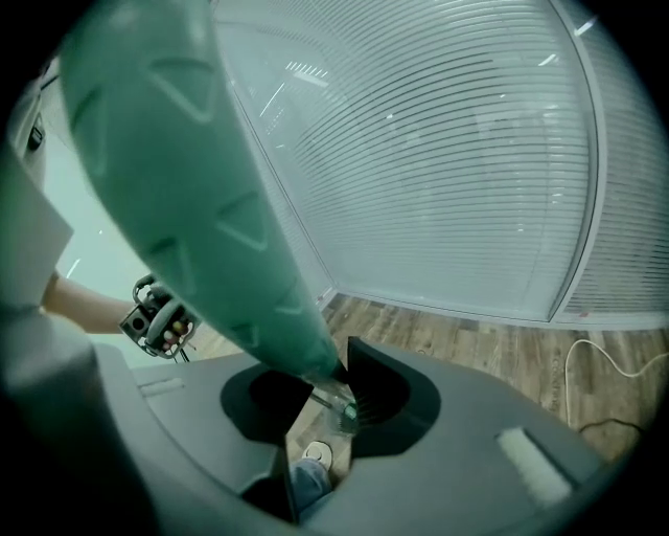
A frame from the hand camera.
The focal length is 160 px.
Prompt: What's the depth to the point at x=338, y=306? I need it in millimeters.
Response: 1062 millimetres

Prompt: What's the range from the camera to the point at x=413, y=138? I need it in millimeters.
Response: 378 millimetres

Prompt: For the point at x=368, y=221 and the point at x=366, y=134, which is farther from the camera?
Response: The point at x=368, y=221

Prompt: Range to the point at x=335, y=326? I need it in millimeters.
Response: 925 millimetres

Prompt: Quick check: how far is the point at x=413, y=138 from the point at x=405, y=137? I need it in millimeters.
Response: 27 millimetres

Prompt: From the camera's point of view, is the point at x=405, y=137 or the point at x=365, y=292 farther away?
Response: The point at x=365, y=292

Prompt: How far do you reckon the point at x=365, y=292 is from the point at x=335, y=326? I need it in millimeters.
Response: 286 millimetres

